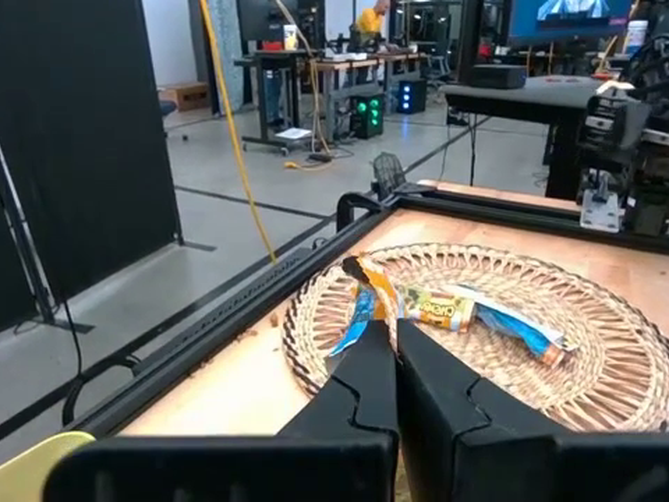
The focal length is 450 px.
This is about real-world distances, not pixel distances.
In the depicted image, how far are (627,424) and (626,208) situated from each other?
42.3 centimetres

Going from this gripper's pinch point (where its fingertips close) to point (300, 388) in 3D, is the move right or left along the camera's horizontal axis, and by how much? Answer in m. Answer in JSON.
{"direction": "left", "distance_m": 0.042}

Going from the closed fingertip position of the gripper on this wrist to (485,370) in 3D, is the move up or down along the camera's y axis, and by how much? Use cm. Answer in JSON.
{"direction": "down", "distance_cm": 8.5}

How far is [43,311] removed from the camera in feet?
6.759

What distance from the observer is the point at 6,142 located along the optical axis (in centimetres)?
180.9

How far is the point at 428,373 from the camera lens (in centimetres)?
7.6

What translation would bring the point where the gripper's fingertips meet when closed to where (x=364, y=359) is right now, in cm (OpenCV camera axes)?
(-0.7, 0.0, -2.6)

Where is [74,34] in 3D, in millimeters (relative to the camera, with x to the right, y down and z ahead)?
(-1117, -932, 1953)

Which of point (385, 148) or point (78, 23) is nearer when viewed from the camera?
point (78, 23)

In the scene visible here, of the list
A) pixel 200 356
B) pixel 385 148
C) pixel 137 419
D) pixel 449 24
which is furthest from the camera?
pixel 449 24

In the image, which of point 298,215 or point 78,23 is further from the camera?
point 298,215

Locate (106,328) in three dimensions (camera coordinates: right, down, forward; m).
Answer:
(-0.993, 0.337, 1.976)

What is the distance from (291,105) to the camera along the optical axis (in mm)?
5002

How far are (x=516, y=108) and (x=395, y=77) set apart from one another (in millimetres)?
5100

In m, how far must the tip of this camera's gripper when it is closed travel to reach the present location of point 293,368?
0.312

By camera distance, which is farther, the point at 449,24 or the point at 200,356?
the point at 449,24

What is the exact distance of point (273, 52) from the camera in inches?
162.62

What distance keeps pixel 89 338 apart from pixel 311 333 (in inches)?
71.12

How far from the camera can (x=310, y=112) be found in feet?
17.189

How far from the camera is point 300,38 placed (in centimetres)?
418.4

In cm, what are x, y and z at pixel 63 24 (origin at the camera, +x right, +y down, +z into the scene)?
(-113.5, -94.9, 190.4)

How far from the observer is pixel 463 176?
11.920ft

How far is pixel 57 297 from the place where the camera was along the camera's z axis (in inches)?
83.12

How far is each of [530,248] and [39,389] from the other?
1.754m

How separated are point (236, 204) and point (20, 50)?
1741mm

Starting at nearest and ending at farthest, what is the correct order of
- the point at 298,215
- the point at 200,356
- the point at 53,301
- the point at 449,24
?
1. the point at 200,356
2. the point at 53,301
3. the point at 298,215
4. the point at 449,24

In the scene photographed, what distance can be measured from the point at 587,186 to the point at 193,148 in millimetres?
4800
